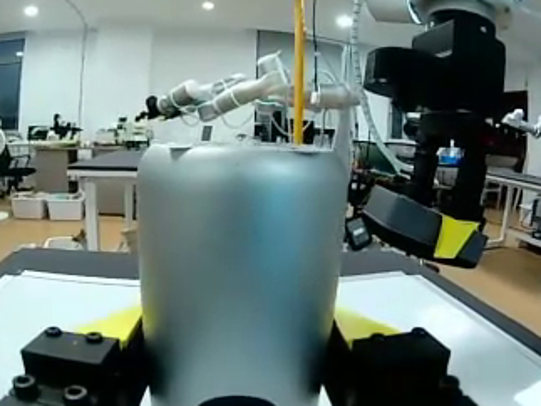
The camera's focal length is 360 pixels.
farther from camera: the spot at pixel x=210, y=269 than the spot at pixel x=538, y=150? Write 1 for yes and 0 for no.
0
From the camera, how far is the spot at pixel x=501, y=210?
4.79 meters
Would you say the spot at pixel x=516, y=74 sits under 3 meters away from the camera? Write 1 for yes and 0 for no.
0
